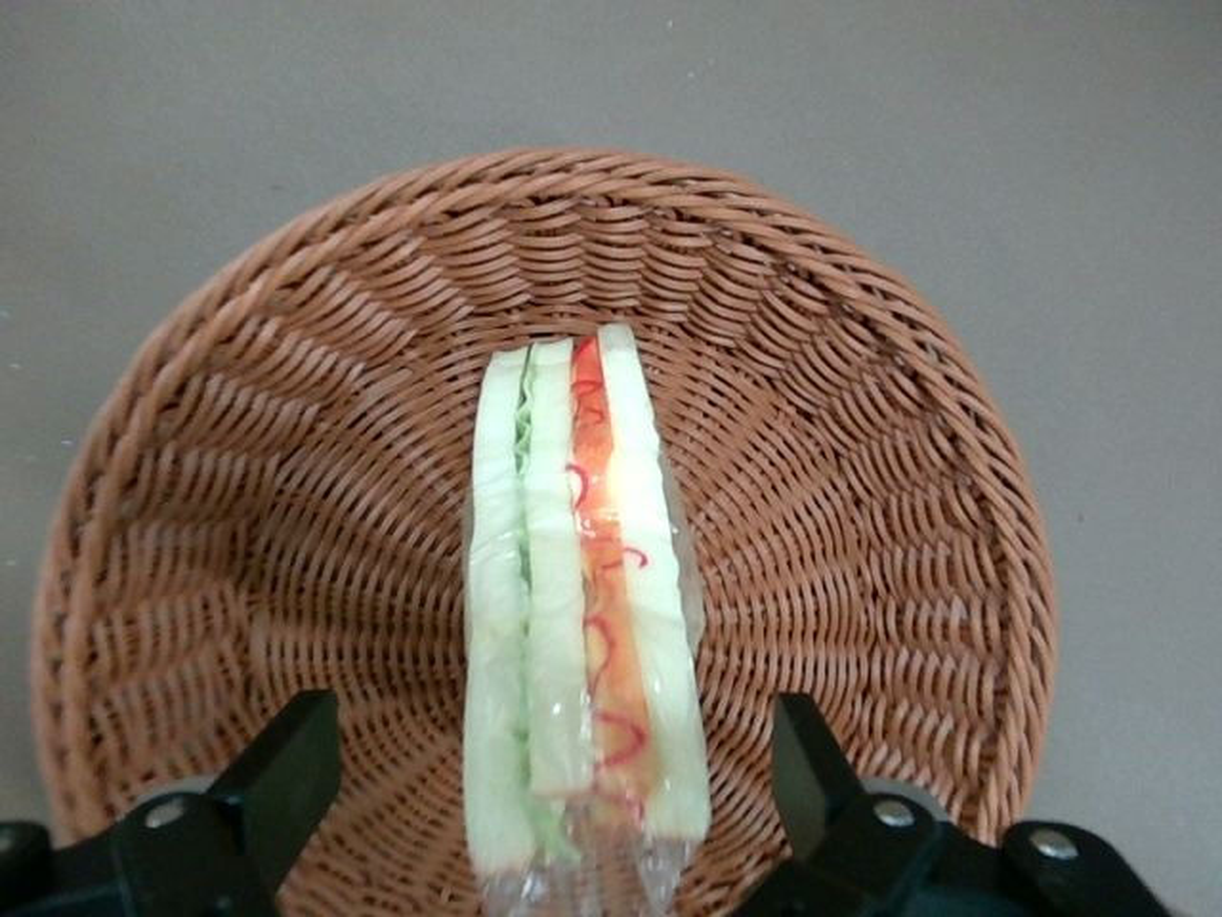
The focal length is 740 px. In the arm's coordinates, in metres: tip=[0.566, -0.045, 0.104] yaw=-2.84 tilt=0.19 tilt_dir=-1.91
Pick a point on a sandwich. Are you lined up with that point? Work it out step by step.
Sandwich: at (583, 610)
Where the gripper would land: (561, 705)
Gap right in the picture ≈ 0.005 m
Gap up in the picture ≈ 0.020 m
Picture right, in the arm's axes = (cos(yaw), sin(yaw)) = (cos(-2.84), sin(-2.84)) = (-0.955, -0.297)
Picture up, in the arm's axes = (-sin(yaw), cos(yaw)) = (0.297, -0.955)
Move = gap right × picture right + gap up × picture up = 0.005 × (-0.955, -0.297) + 0.020 × (0.297, -0.955) = (0.001, -0.021) m
Target = tip + move = (0.566, -0.045) + (0.001, -0.021) = (0.567, -0.066) m
Length of the move = √(0.001² + (-0.021)²) = 0.021 m
Lined up (within 0.02 m)? 0.021 ≥ 0.02, so no
